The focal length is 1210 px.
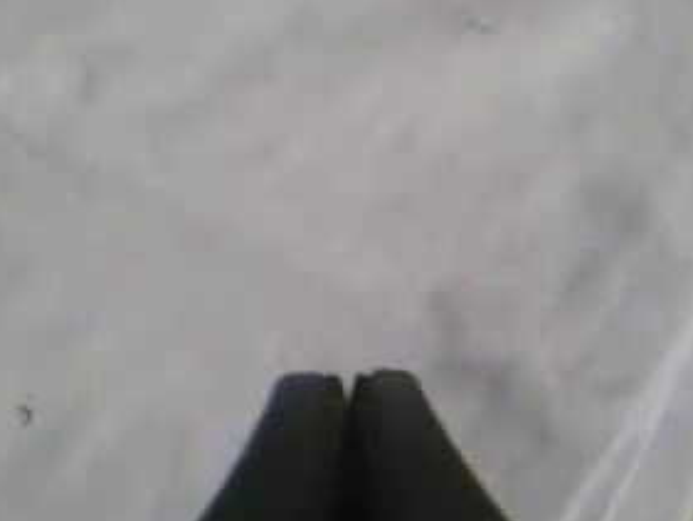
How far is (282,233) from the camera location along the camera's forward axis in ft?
0.759

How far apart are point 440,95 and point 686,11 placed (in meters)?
0.050

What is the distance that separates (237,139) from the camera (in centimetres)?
23.2

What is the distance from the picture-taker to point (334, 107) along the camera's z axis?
0.232 metres

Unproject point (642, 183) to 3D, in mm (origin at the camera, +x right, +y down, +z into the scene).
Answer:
(55, -14, 228)

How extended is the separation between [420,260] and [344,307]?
17mm

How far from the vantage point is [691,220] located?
0.228 m

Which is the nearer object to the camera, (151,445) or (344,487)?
(344,487)

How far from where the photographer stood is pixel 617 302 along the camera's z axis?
0.748 ft

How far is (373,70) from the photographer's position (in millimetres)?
232

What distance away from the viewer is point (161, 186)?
23.3 cm

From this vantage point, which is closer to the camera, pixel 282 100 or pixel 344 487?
pixel 344 487

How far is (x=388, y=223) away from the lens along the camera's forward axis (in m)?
0.230

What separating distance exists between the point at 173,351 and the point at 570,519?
79mm

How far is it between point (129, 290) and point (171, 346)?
0.013 metres

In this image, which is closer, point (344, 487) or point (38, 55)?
point (344, 487)

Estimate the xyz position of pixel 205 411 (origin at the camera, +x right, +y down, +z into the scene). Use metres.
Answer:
(-0.026, 0.028, 0.231)

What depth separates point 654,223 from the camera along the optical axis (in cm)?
22.8

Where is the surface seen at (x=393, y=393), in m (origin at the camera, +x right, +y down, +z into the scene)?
(0.004, 0.012, 0.113)

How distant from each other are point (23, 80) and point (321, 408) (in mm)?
148

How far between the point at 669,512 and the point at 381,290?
6.5cm
